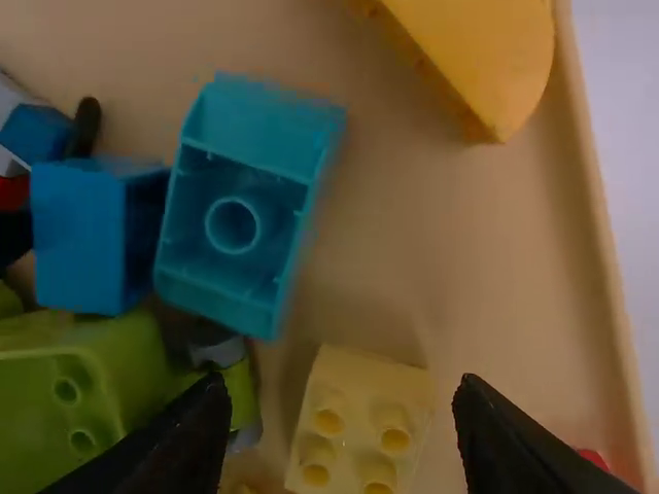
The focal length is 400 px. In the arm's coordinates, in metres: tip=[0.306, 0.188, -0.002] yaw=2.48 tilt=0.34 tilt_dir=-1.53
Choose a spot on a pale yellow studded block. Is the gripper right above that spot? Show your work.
Pale yellow studded block: pixel (355, 427)
Spot straight below the gripper: (343, 389)
Offset right in the image: about 0.003 m
Offset up in the image: about -0.010 m
Image right, in the arm's axes = (cos(yaw), sin(yaw)) = (cos(2.48), sin(2.48)) = (-0.789, 0.614)
Image up, in the arm's axes = (-sin(yaw), cos(yaw)) = (-0.614, -0.789)
Move = offset right * image right + offset up * image up = 0.003 * (-0.789, 0.614) + (-0.010) * (-0.614, -0.789) = (0.004, 0.010) m
New position = tip + move = (0.306, 0.188) + (0.004, 0.010) = (0.310, 0.198) m
Distance to move = sqrt(0.004^2 + 0.010^2) = 0.011 m
Lined up (within 0.02 m)? 0.011 < 0.02, so yes
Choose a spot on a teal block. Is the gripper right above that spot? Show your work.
Teal block: pixel (242, 201)
Spot straight below the gripper: (343, 389)
Offset right in the image: about -0.021 m
Offset up in the image: about 0.045 m
Image right, in the arm's axes = (cos(yaw), sin(yaw)) = (cos(2.48), sin(2.48)) = (-0.789, 0.614)
Image up, in the arm's axes = (-sin(yaw), cos(yaw)) = (-0.614, -0.789)
Move = offset right * image right + offset up * image up = -0.021 * (-0.789, 0.614) + 0.045 * (-0.614, -0.789) = (-0.011, -0.048) m
New position = tip + move = (0.306, 0.188) + (-0.011, -0.048) = (0.295, 0.140) m
Distance to move = sqrt((-0.011)^2 + (-0.048)^2) = 0.049 m
Lined up (within 0.02 m)? 0.049 >= 0.02, so no
